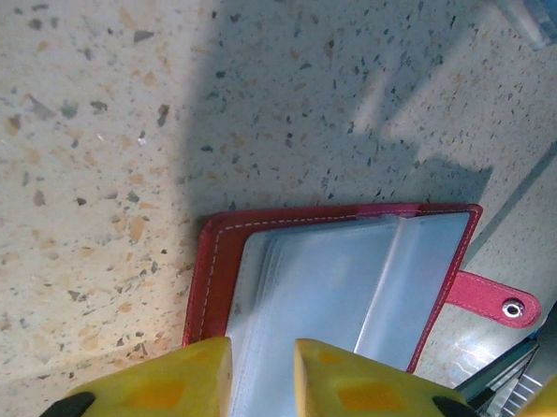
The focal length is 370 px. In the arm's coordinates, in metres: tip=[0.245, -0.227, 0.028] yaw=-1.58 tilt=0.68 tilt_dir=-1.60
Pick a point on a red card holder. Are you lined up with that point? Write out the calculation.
Red card holder: pixel (227, 231)
Going straight down, the gripper lands at: (239, 335)
Gap right in the picture ≈ -0.001 m
Gap up in the picture ≈ 0.032 m
Picture right, in the arm's axes = (cos(yaw), sin(yaw)) = (cos(-1.58), sin(-1.58)) = (-0.009, -1.000)
Picture up, in the arm's axes = (-sin(yaw), cos(yaw)) = (1.000, -0.009)
Move = gap right × picture right + gap up × picture up = -0.001 × (-0.009, -1.000) + 0.032 × (1.000, -0.009) = (0.032, 0.001) m
Target = tip + move = (0.245, -0.227) + (0.032, 0.001) = (0.277, -0.226) m
Distance to move = √(0.032² + 0.001²) = 0.032 m
Lined up (within 0.02 m)? 0.032 ≥ 0.02, so no
